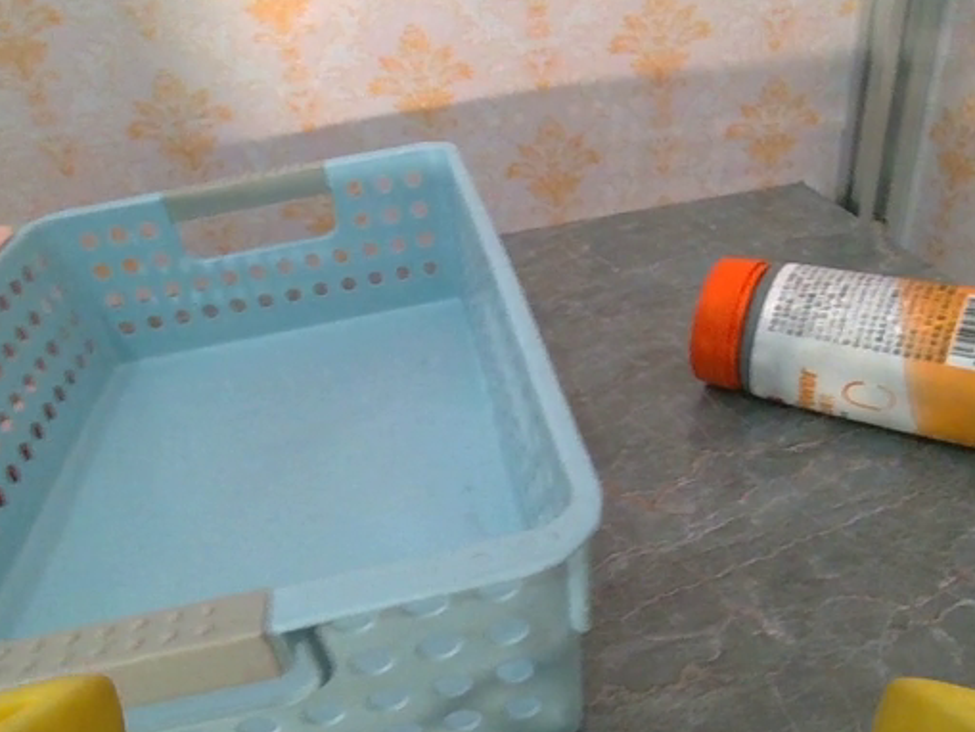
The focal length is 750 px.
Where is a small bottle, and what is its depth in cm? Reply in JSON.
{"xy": [903, 353], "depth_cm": 24.9}
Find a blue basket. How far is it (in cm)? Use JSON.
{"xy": [278, 487], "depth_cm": 29.7}
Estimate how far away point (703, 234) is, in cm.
44.2
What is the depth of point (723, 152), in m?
0.484
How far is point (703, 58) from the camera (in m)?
0.450
